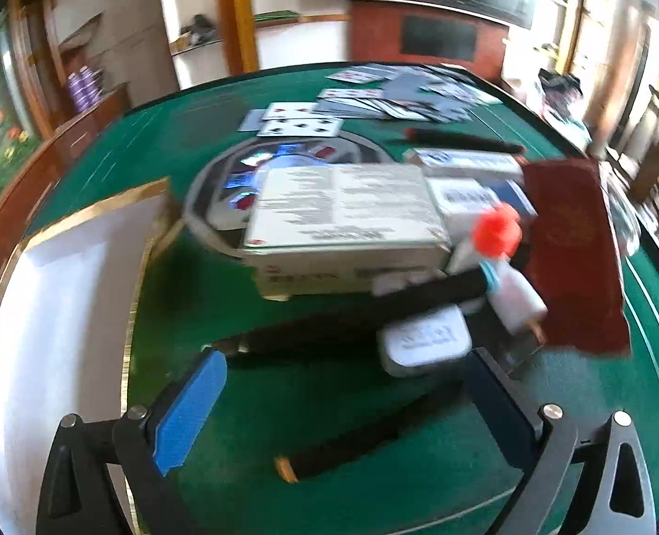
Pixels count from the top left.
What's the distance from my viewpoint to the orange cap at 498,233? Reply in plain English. From the viewpoint of this photo, the orange cap at 498,233 is 11.0 cm away.
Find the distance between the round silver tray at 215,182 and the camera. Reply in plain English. The distance between the lens and the round silver tray at 215,182 is 25.0 cm.
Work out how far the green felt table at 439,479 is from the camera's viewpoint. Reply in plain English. The depth of the green felt table at 439,479 is 10.3 cm.
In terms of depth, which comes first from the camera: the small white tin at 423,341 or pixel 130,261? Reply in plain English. The small white tin at 423,341 and pixel 130,261 differ in depth, and the closer of them is the small white tin at 423,341.
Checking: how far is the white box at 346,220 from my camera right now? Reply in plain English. From the look of it, the white box at 346,220 is 14.7 cm from the camera.
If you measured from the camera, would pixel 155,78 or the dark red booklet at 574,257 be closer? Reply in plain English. In the comparison between pixel 155,78 and the dark red booklet at 574,257, the closer to the camera is the dark red booklet at 574,257.
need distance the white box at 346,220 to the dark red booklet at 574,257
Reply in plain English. A string stretched from the white box at 346,220 to the dark red booklet at 574,257 would measure 14.9 cm.
